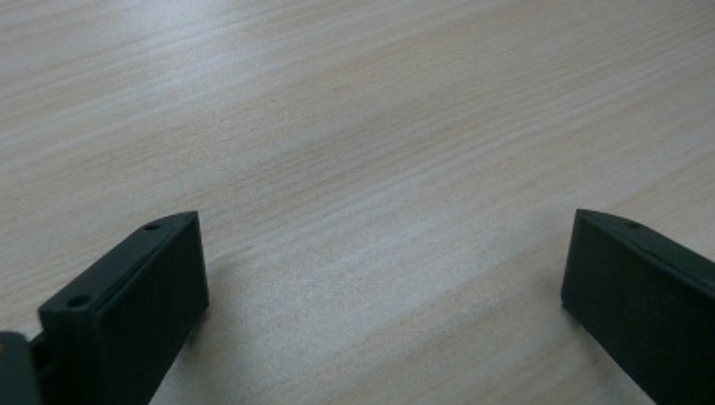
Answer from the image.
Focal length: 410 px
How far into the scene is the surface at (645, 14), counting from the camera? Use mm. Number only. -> 158
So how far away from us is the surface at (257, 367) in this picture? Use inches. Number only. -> 4
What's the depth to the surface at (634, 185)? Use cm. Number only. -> 12
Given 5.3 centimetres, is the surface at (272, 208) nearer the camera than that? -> No
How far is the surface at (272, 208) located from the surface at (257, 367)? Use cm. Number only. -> 4
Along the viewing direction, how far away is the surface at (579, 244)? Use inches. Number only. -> 3
